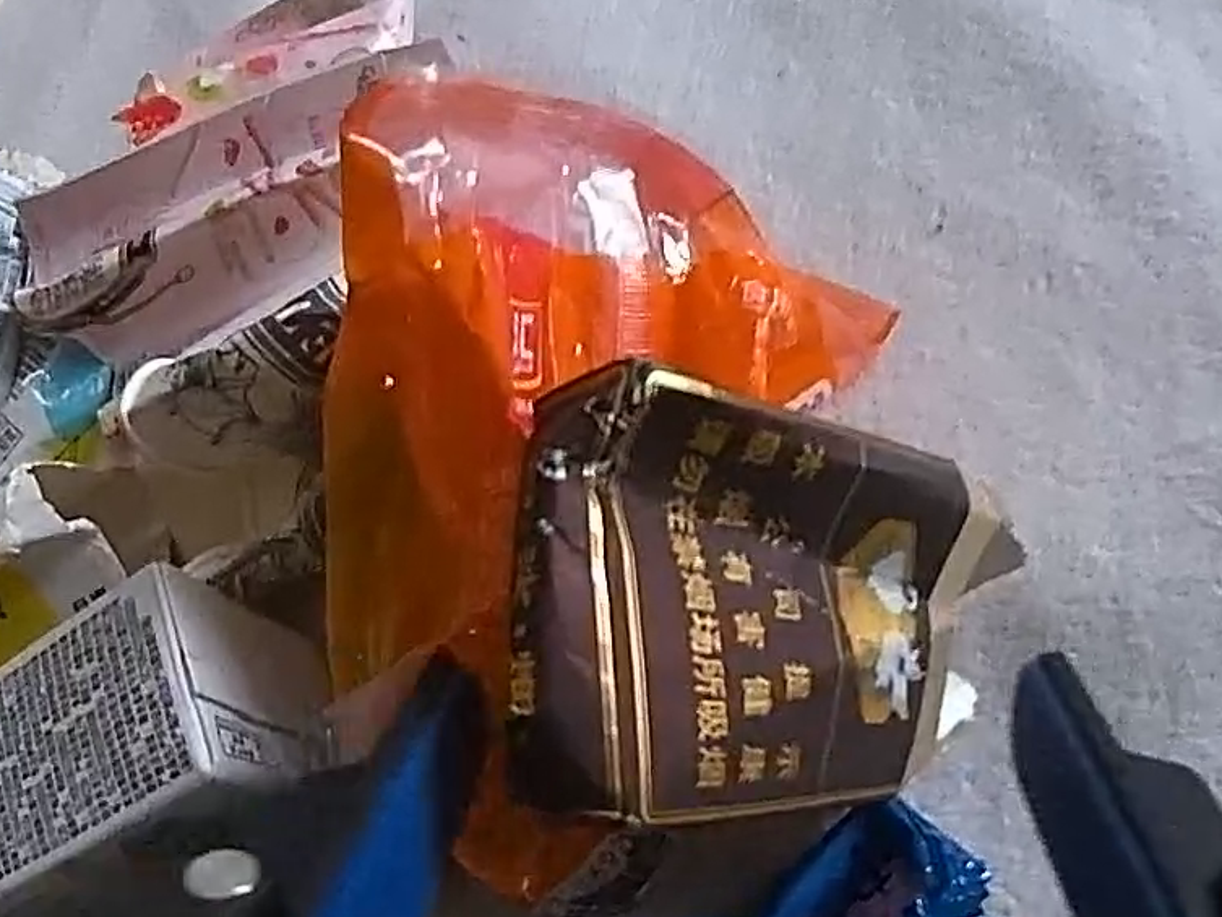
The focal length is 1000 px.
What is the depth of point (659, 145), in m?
0.155
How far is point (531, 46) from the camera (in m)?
0.241
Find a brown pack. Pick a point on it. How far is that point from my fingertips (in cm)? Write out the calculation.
Where the fingertips would meet: pixel (756, 693), depth ≈ 12.9 cm
Brown pack: pixel (737, 601), depth ≈ 11.4 cm
Forward = object depth − fingertip depth = 11.4 − 12.9 = -1.5 cm
Right of the fingertips ≈ -0.2 cm
Down from the fingertips ≈ -1.5 cm
Straight-line distance = √(forward² + right² + down²) = √((-1.5)² + (-0.2)² + (-1.5)²) = 2.1 cm
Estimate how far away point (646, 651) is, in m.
0.103
